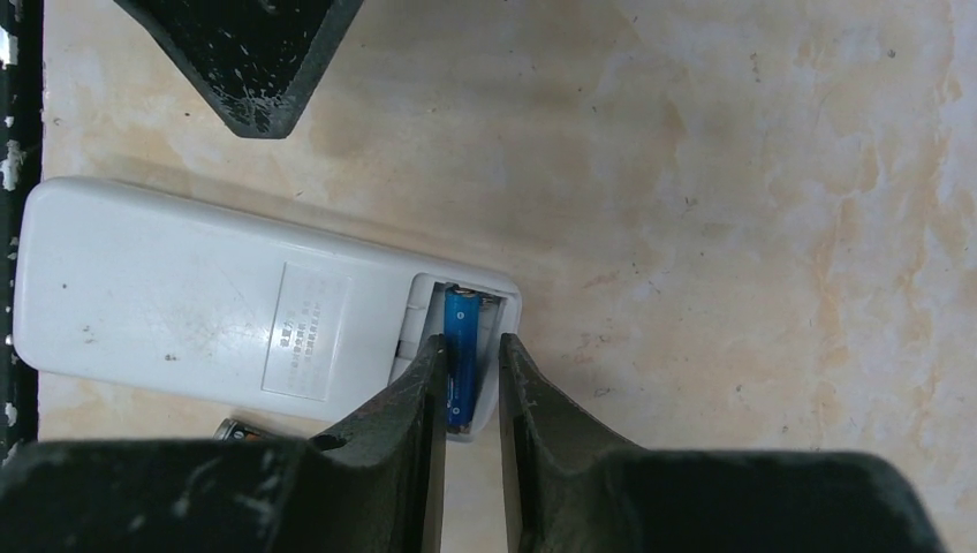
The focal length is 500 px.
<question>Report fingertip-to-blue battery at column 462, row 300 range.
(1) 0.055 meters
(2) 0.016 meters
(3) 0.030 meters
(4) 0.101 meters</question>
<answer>(2) 0.016 meters</answer>
